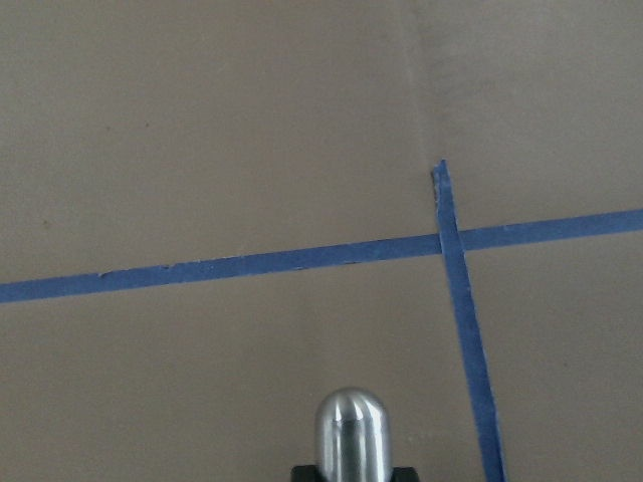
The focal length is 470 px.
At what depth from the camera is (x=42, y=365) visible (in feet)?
0.708

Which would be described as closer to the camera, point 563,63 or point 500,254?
point 500,254

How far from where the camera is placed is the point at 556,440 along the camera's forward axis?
0.192 metres

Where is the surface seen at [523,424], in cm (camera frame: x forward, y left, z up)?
(19.5, -8.4, -7.5)

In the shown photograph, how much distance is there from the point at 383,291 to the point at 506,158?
0.291ft

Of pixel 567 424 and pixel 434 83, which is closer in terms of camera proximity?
pixel 567 424

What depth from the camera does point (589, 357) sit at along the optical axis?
0.654 ft

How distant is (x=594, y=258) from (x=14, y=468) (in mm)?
275

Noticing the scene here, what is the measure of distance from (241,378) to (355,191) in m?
0.101

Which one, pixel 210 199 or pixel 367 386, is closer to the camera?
pixel 367 386

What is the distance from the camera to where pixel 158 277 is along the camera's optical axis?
0.730 feet

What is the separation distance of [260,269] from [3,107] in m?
0.172

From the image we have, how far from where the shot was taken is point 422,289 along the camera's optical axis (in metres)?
0.212

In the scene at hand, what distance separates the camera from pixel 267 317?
214 mm

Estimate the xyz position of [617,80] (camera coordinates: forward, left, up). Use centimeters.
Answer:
(23.2, -14.7, 8.1)

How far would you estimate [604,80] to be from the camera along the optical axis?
0.232 m

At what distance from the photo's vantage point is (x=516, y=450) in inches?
7.58

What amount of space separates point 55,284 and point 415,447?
0.598ft

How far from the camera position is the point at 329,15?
253mm

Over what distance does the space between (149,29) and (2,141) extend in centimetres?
9.9

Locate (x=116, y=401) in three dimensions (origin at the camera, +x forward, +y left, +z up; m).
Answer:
(0.209, 0.092, -0.071)
